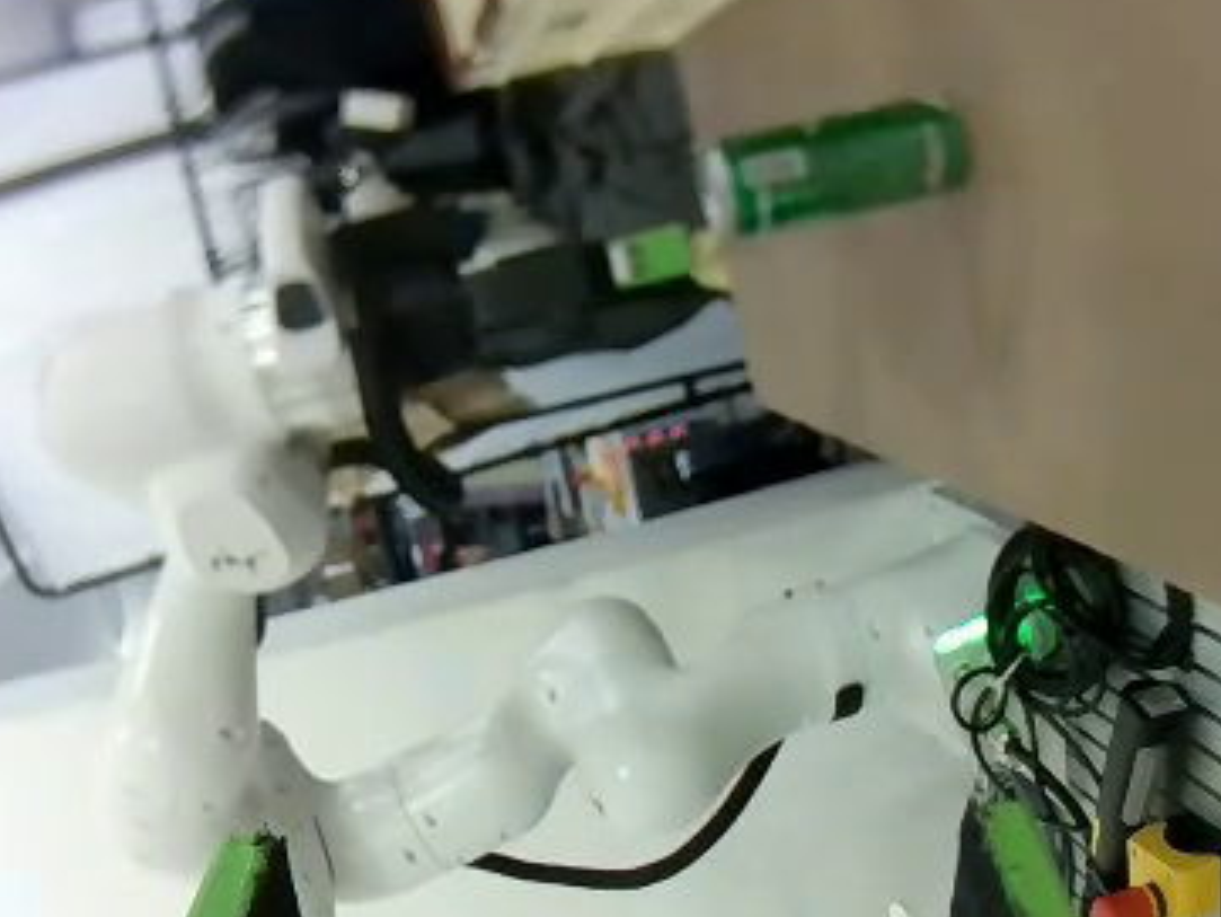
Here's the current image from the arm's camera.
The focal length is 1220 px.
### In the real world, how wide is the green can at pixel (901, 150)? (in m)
I'd put it at 0.049 meters.

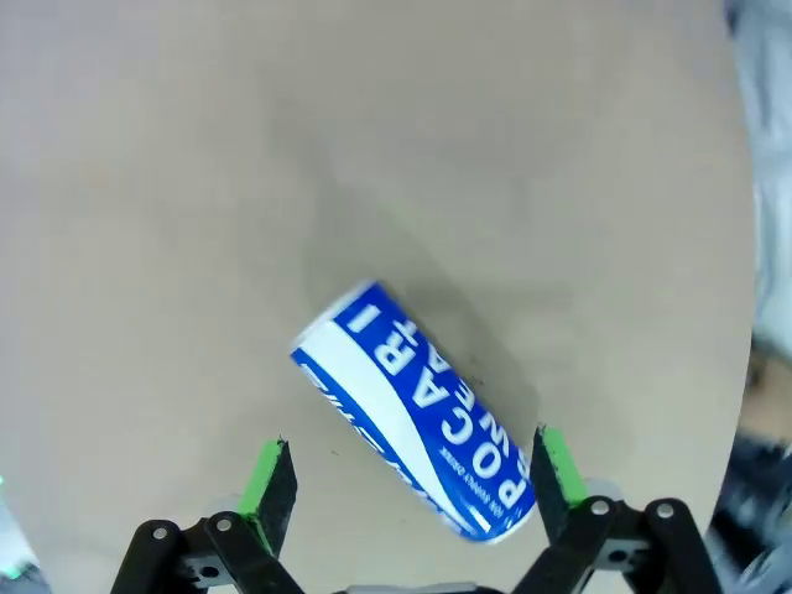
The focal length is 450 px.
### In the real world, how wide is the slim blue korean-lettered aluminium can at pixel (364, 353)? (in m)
I'd put it at 0.047 meters.

